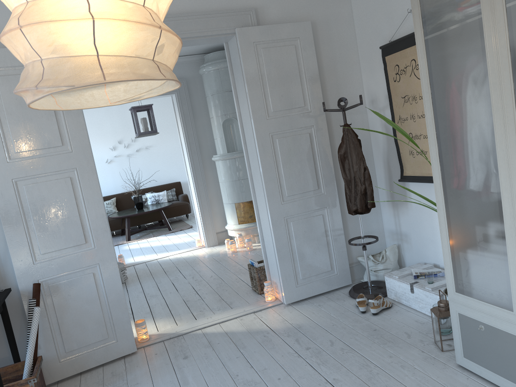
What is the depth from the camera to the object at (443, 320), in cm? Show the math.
Opposite edges: (439, 290), (446, 350)
Physical span parallel to the image plane ≈ 37.7 cm
Span in the image = √((446 − 439)² + (350 − 290)²) = 60 px
Focal length ≈ 450 px
Distance from the camera = focal length × physical span ÷ span in the image = 450 × 37.7 ÷ 60 = 282.8 cm
